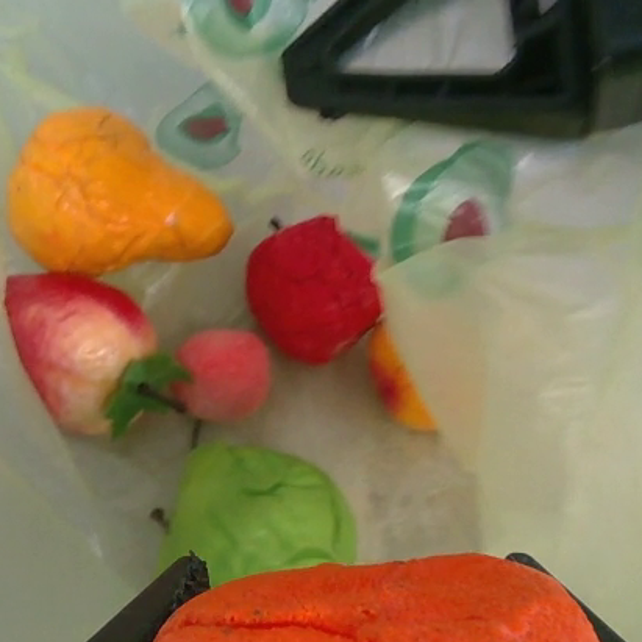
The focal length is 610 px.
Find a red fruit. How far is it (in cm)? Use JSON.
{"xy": [310, 289], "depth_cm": 26.3}
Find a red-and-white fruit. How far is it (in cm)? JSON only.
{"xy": [69, 341], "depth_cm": 21.3}
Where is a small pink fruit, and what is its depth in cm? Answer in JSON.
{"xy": [222, 375], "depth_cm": 24.6}
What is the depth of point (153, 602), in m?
0.077
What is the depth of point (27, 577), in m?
0.225
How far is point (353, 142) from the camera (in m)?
0.164
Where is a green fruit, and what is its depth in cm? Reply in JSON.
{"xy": [256, 513], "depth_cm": 19.6}
